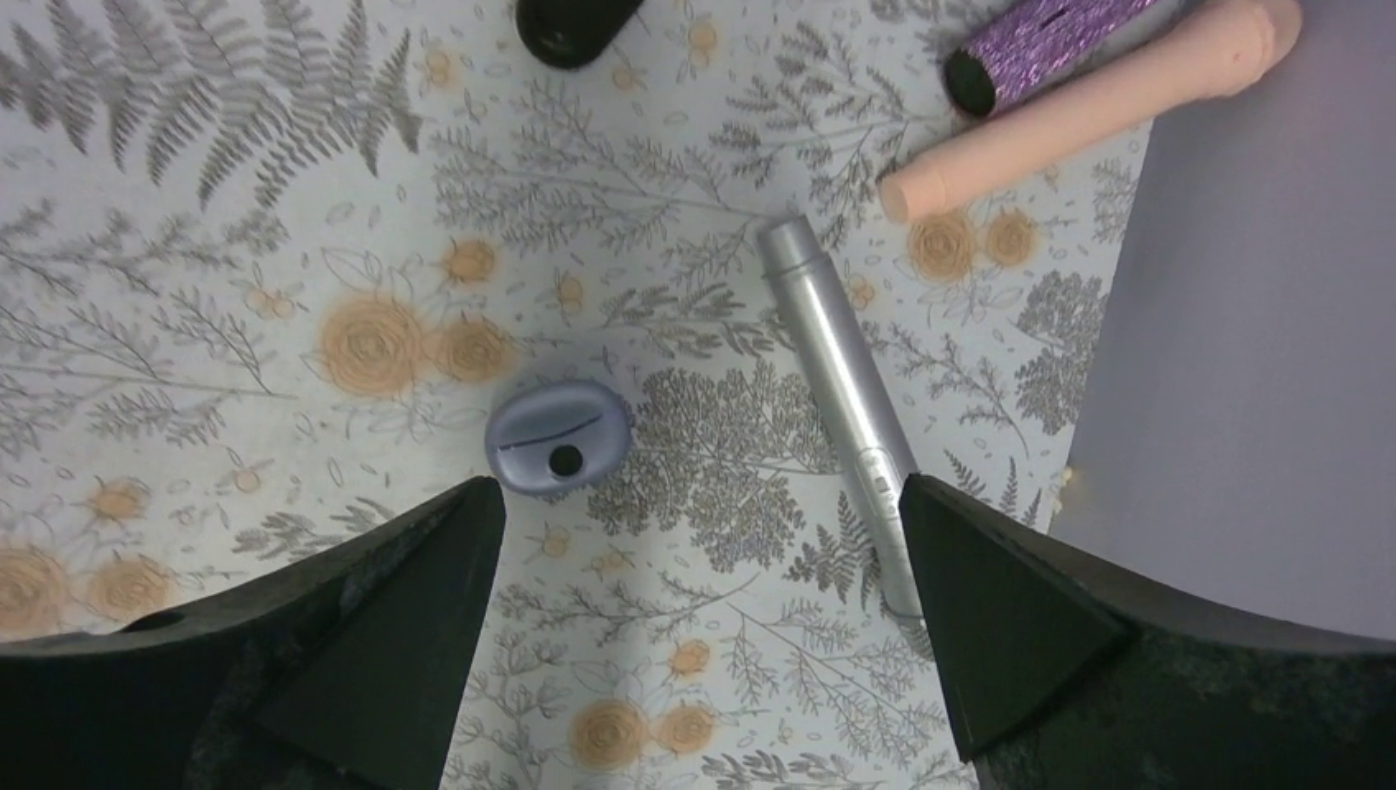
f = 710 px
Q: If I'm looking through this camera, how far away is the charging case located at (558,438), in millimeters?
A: 305 mm
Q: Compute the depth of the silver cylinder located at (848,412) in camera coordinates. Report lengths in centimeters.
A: 33.4 cm
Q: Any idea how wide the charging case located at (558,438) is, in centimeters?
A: 6.4 cm
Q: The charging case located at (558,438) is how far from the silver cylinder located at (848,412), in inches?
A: 5.3 in
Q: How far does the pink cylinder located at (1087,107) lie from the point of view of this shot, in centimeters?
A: 34.5 cm
